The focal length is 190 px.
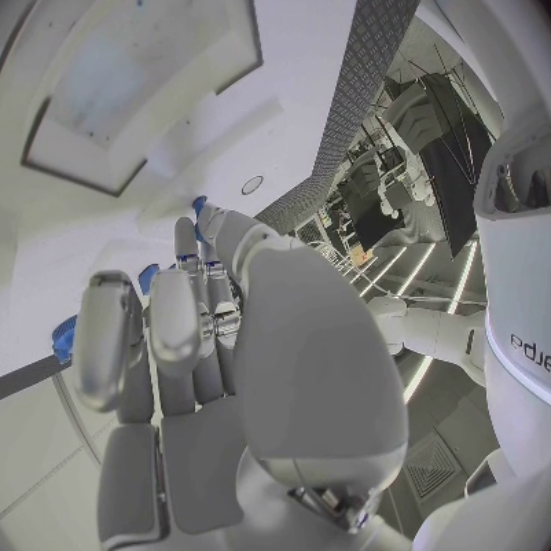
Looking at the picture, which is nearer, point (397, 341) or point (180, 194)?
point (180, 194)

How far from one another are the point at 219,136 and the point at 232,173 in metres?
0.038

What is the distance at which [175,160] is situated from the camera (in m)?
0.077

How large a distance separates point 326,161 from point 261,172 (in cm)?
12.6

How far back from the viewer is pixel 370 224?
263.5 centimetres

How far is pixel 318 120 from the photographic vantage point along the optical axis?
123 millimetres

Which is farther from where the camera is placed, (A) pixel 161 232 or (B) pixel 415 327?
(B) pixel 415 327

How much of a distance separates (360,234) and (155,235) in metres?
3.016

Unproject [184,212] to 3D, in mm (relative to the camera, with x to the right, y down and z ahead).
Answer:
(-65, -37, 122)

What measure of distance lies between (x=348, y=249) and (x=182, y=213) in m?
3.463

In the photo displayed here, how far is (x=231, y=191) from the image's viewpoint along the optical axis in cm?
14.2

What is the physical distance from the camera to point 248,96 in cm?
7.2

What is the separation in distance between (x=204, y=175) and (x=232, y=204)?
59mm

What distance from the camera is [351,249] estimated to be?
3.269 meters

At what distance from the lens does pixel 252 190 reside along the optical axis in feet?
0.530

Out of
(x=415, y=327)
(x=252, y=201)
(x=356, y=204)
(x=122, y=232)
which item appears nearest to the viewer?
(x=122, y=232)

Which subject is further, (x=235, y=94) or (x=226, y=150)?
(x=226, y=150)

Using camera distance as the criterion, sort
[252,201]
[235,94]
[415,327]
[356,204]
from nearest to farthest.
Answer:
[235,94] → [252,201] → [415,327] → [356,204]

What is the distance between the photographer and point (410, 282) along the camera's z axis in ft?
9.134

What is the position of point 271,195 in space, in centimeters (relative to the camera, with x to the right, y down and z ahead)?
(-0.4, -7.2, 20.3)

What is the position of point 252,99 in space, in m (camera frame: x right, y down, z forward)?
(-0.010, -0.068, 0.074)

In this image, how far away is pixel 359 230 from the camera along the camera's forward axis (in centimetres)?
271.5

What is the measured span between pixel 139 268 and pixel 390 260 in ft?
13.119
